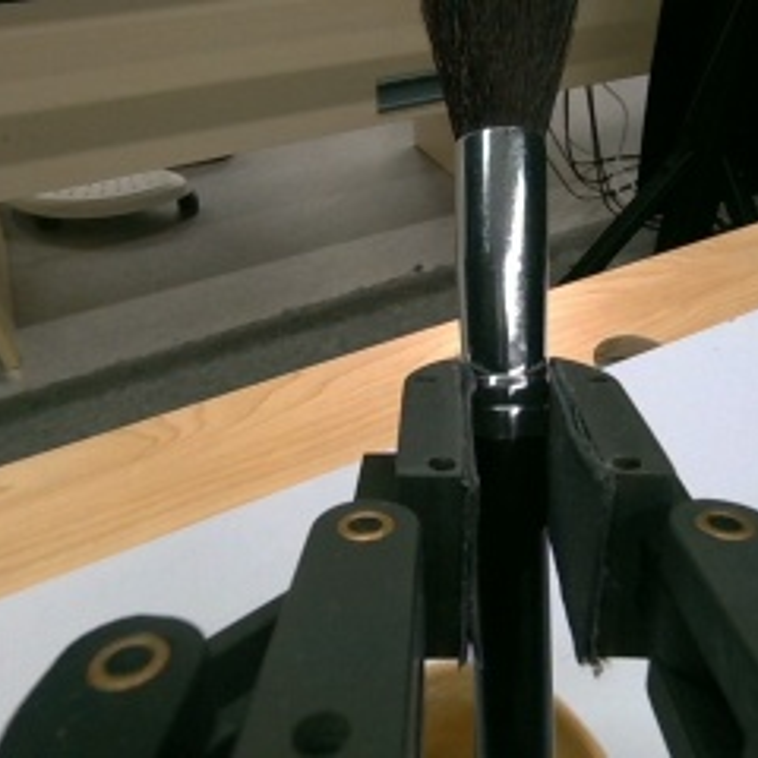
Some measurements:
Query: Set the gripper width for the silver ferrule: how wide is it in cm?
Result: Roughly 1.1cm.
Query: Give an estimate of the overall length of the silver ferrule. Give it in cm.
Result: That's around 3.9cm.
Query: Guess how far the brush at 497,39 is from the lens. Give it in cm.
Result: Its depth is about 8.5cm.
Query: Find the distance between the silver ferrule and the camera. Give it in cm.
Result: 8.7cm from the camera.
